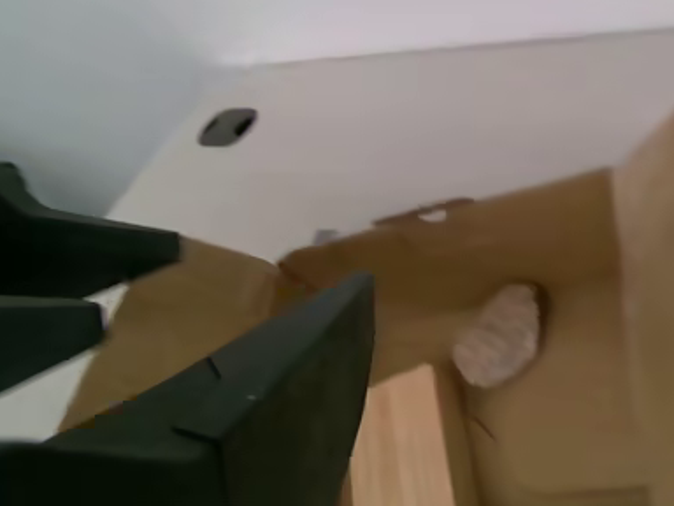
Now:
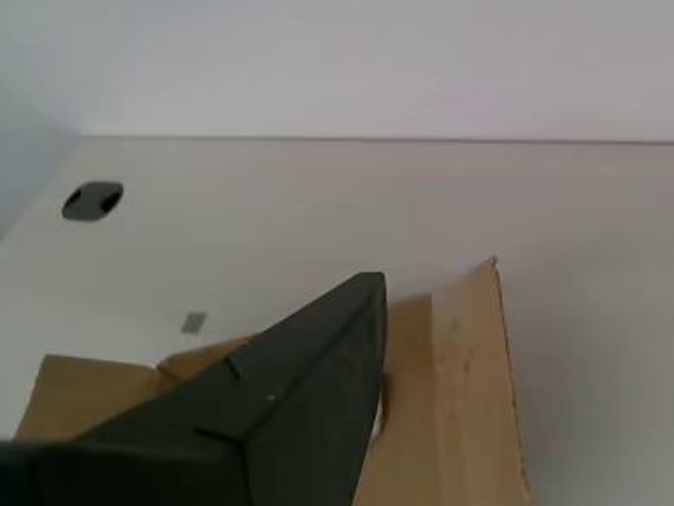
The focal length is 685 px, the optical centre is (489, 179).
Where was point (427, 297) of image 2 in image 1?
[604, 172]
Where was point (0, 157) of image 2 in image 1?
[148, 101]
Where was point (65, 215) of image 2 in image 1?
[202, 142]
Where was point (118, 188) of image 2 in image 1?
[252, 114]
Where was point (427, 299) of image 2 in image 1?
[604, 174]
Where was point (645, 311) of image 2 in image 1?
out of view
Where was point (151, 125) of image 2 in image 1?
[285, 50]
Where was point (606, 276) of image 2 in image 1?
out of view
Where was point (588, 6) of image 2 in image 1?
out of view
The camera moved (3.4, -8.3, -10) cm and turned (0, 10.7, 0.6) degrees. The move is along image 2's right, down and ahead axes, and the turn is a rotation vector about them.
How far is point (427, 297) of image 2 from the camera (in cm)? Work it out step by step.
Same point in image 1: (604, 172)
Lens distortion: small
Without the rotation = (604, 172) rotated by (0, -10.7, -0.6) degrees = (475, 172)
Shift in y = 172 − 297 = -125 px
Pixels from centre = 172 − 179 = -7 px
Depth = (focal length × move down − pixels from centre × move ahead) ÷ shift = (685 × (-8.3) − (-7) × (-10)) ÷ (-125) = (-5685.5 − 70) ÷ (-125) = -5755.5 ÷ (-125) = 46.0 cm
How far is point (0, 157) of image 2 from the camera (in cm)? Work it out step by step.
Same point in image 1: (148, 101)
Lens distortion: too large to triangulate
Estimated depth ≈ 107.3 cm
